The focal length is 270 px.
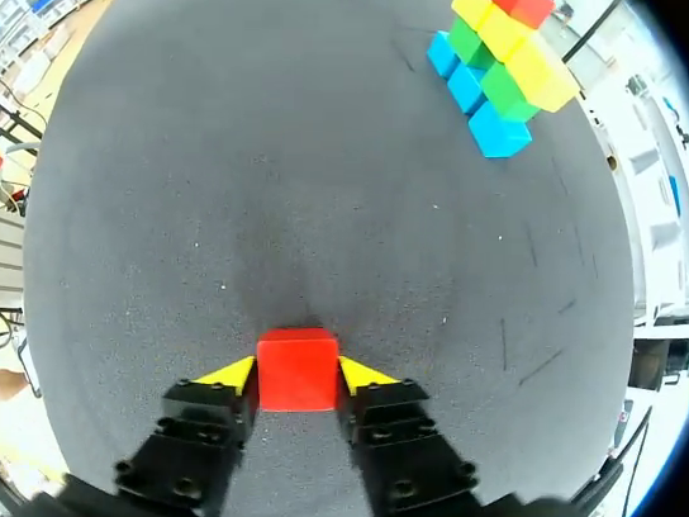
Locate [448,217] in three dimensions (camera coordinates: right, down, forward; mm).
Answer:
(62, -24, 148)

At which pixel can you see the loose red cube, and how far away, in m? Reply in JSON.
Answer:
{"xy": [298, 365], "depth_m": 0.091}

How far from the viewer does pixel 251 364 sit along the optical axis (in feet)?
0.299

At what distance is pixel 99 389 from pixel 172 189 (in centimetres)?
13.6

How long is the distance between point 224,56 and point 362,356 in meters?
0.221

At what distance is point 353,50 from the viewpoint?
0.520 feet

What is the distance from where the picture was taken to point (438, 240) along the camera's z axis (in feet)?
0.475

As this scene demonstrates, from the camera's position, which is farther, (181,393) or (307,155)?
(307,155)

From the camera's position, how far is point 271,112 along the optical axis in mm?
139

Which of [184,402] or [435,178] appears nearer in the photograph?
[184,402]

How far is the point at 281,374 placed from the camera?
0.293 feet

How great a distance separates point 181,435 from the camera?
5.3cm

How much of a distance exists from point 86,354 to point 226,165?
14.8 cm

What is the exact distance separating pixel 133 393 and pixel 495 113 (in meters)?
0.279

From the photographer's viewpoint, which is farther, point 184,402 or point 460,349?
point 460,349

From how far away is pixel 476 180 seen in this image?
157mm

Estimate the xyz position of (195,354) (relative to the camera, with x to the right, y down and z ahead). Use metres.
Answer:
(-0.074, 0.049, 0.114)

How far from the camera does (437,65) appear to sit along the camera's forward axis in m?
0.165
